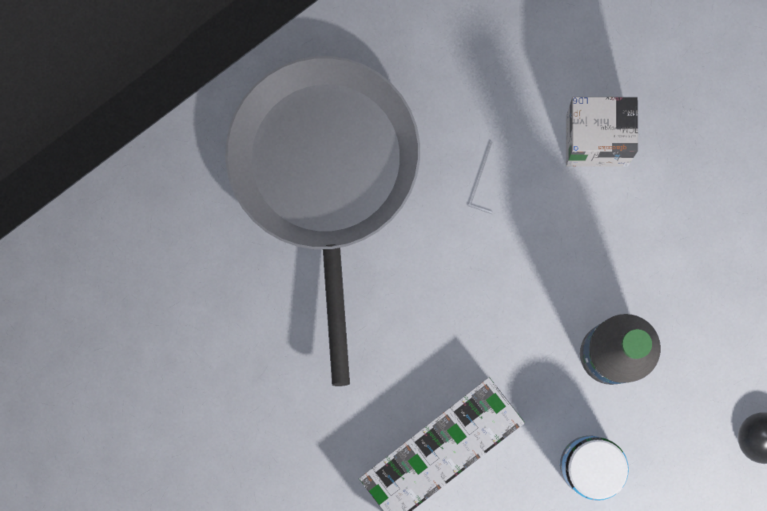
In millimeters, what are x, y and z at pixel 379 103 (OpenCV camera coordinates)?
(-5, -190, 1949)

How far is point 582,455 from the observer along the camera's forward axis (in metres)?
1.766

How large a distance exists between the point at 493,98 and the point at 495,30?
0.087m

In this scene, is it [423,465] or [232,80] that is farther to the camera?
[232,80]

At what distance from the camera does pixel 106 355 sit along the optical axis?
6.380 ft

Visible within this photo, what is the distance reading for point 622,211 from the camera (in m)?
1.928

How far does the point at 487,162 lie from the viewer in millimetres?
1942

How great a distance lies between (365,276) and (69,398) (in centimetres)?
39.8

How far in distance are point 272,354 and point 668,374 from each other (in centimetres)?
48.6

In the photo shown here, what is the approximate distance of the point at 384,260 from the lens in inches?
76.28

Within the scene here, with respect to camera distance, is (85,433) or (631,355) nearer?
(631,355)

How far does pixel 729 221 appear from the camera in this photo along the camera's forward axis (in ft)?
6.297

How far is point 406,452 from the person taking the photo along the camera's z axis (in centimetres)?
184.4

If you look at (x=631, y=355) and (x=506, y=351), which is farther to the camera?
(x=506, y=351)

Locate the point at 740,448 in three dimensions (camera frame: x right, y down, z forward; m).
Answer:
(0.426, 0.231, 1.864)

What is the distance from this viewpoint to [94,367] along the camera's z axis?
1944 millimetres

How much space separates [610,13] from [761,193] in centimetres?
29.3
